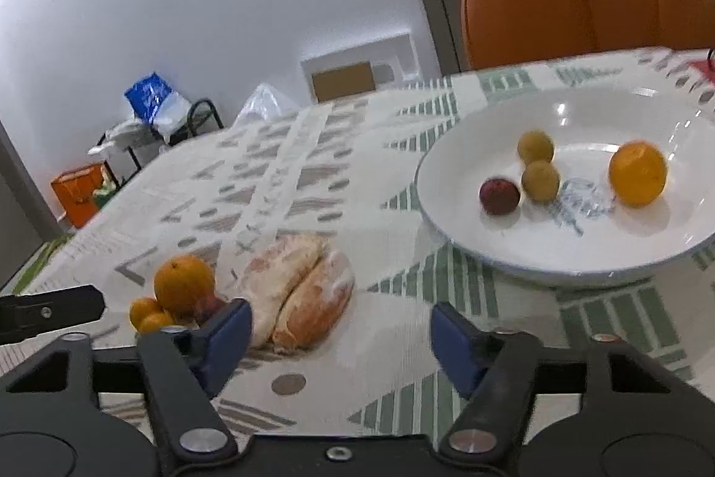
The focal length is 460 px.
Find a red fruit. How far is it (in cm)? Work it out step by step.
Location: (499, 196)
Endpoints: (499, 177), (499, 216)
Span in pixels = 216 − 177 = 39 px
Physical span ≈ 2.4 cm
Depth = focal length × physical span / span in pixels = 460 × 2.4 / 39 = 28.3 cm
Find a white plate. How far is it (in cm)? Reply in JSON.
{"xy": [695, 128], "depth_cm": 22.9}
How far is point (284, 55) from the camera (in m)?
1.782
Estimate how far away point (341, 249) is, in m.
0.299
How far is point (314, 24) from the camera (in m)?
1.689
